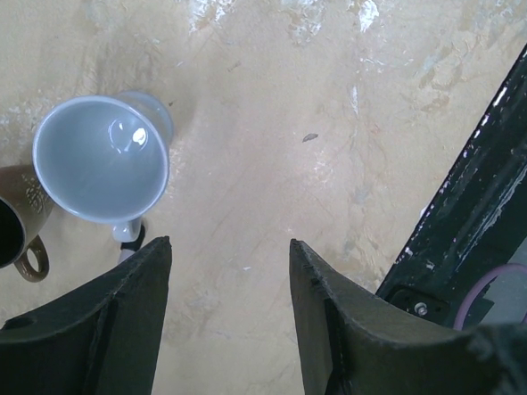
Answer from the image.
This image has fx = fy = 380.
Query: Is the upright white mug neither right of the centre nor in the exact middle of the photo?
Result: yes
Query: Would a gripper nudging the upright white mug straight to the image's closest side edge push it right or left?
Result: left
